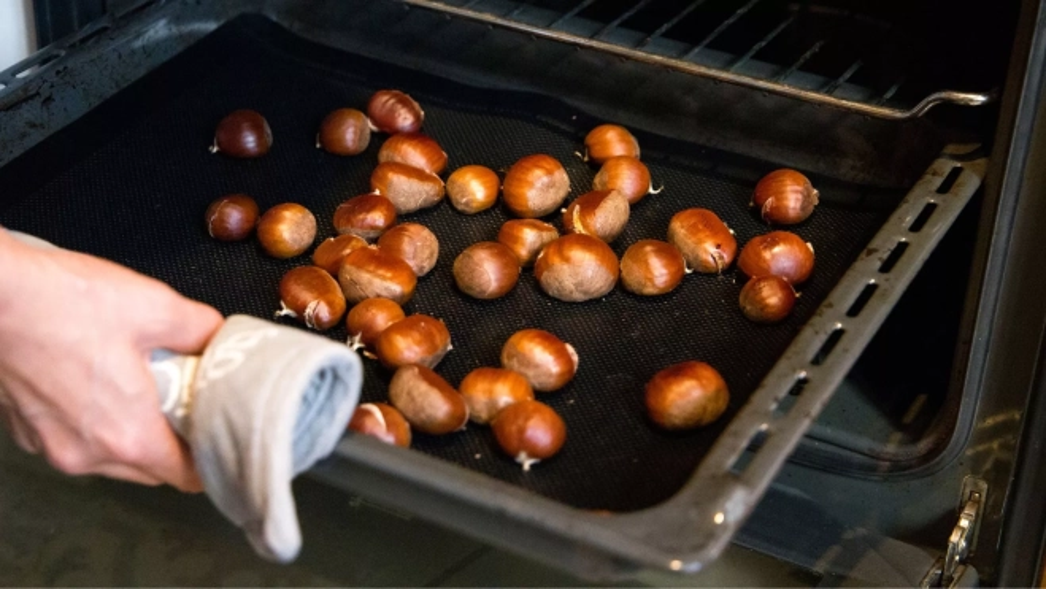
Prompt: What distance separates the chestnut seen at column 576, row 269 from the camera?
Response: 75.3 cm.

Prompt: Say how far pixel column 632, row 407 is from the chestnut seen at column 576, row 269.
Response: 7.4 cm.

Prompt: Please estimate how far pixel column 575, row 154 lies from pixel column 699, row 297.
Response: 11.2 cm.

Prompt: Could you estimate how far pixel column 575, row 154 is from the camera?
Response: 84.0 cm.

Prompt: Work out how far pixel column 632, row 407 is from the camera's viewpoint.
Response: 70.8 cm.

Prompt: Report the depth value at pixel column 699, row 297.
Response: 76.4 cm.

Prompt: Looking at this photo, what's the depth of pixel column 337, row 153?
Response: 84.8 cm.

